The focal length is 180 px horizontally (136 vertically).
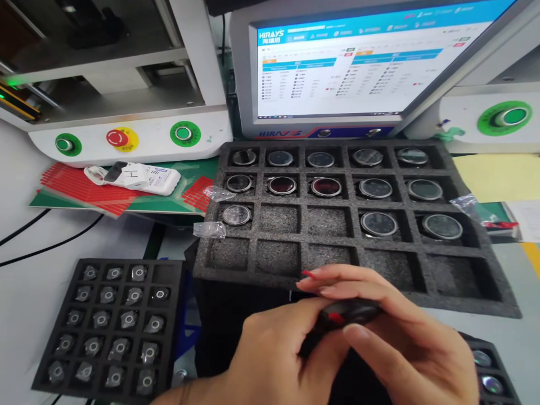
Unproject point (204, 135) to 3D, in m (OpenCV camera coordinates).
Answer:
(-0.120, -0.165, 0.314)

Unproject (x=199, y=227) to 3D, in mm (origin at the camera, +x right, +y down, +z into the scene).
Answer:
(-107, 52, 258)

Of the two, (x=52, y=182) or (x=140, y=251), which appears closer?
(x=52, y=182)

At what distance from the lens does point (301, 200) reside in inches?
11.33

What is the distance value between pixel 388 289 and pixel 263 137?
341mm

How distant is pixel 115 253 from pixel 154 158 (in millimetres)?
588

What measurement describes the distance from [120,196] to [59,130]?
0.904ft

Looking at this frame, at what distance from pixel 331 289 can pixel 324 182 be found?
8.49 inches

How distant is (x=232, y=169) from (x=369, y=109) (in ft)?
0.79

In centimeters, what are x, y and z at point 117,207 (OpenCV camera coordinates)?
(-30.3, 1.2, 30.5)

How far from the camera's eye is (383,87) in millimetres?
276

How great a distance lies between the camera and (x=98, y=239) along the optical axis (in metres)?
0.50

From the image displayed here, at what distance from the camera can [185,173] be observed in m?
0.34

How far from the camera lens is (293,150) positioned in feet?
1.11

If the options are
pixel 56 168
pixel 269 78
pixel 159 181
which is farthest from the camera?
pixel 56 168

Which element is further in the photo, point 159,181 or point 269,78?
point 159,181

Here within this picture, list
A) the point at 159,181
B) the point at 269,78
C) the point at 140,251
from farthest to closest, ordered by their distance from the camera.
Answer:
the point at 140,251 → the point at 159,181 → the point at 269,78

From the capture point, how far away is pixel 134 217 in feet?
2.12

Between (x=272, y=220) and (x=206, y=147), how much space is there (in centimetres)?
21.7

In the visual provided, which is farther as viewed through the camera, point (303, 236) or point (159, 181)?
point (159, 181)

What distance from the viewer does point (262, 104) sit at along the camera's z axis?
288 millimetres

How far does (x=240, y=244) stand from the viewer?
0.27 metres

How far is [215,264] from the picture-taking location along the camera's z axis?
0.25 m
